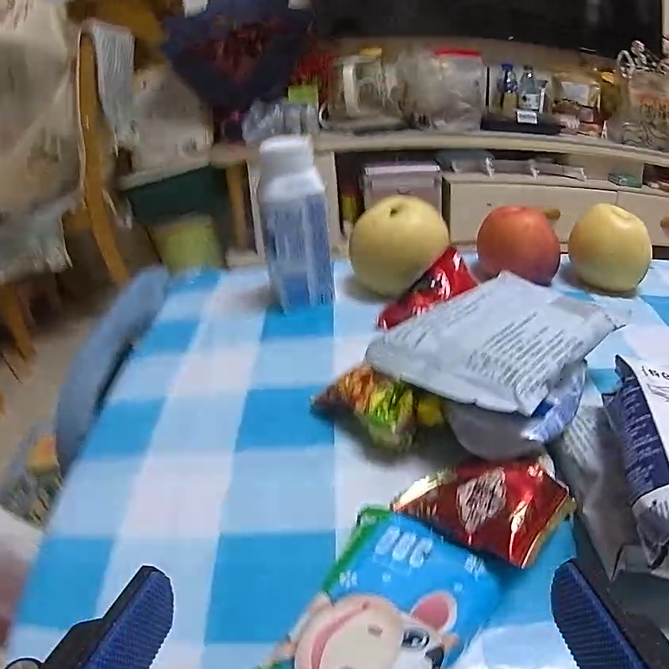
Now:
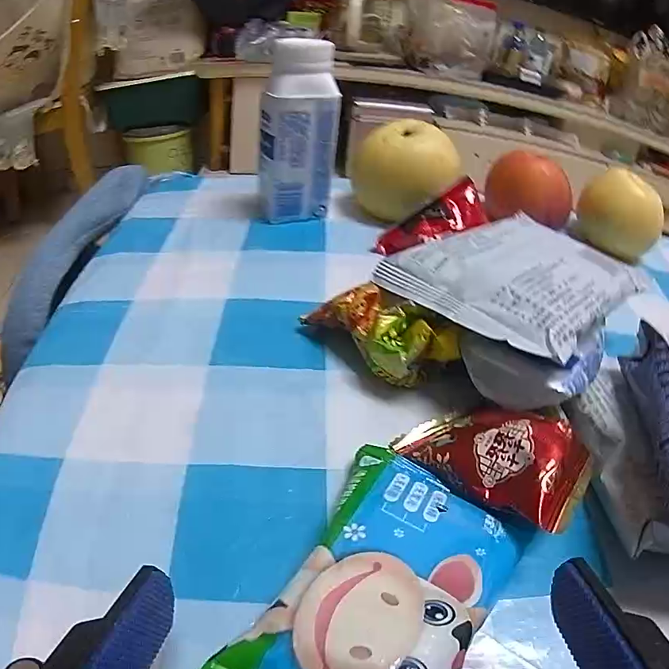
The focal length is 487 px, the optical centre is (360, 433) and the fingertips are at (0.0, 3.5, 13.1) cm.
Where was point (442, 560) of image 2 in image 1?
[423, 597]
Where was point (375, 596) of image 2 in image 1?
[363, 628]
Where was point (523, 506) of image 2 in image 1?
[498, 545]
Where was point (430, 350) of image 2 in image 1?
[417, 417]
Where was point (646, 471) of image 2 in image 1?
[623, 499]
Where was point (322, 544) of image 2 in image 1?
[322, 591]
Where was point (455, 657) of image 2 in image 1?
out of view
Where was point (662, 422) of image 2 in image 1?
[626, 452]
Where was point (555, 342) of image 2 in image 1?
[521, 395]
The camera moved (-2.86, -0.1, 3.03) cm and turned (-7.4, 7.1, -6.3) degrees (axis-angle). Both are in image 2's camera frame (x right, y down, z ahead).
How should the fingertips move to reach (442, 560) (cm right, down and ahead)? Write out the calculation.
Same point in image 1: (423, 597)
Lens distortion: small
Corrected for the turn = (423, 597) rotated by (7.4, -7.1, 6.3) degrees = (347, 531)
Parallax in x = 347 - 442 = -95 px
Pixels from centre = 347 - 360 = -13 px
Depth = (focal length * move right - pixels from centre * move ahead) / parallax = (487 * (-2.86) - (-13) * 3.03) / (-95) = (-1392.82 - (-39.39)) / (-95) = -1353.43 / (-95) = 14.2 cm
Right of the camera = (x - centre x) * depth / focal length = (442 - 360) * 14.2 / 487 = 2.4 cm
Down from the camera = (y - centre y) * depth / focal length = (560 - 433) * 14.2 / 487 = 3.7 cm
From the fingertips = (right, down, depth) - fingertips = (2.4, 3.7, 14.2) - (0.0, 3.5, 13.1) = (2.4, 0.2, 1.1) cm
Is that point where the fingertips would close? maybe
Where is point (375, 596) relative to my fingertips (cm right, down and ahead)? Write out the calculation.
Same point in image 1: (363, 628)
Lens distortion: small
Corrected for the turn = (363, 628) rotated by (7.4, -7.1, 6.3) degrees = (286, 556)
Parallax in x = 286 - 375 = -89 px
Pixels from centre = 286 - 360 = -74 px
Depth = (focal length * move right - pixels from centre * move ahead) / parallax = (487 * (-2.86) - (-74) * 3.03) / (-89) = (-1392.82 - (-224.22)) / (-89) = -1168.6 / (-89) = 13.1 cm
Right of the camera: about 0.4 cm
Down from the camera: about 4.6 cm
From the fingertips = (right, down, depth) - fingertips = (0.4, 4.6, 13.1) - (0.0, 3.5, 13.1) = (0.4, 1.1, 0.0) cm
Is that point where the fingertips would close? maybe
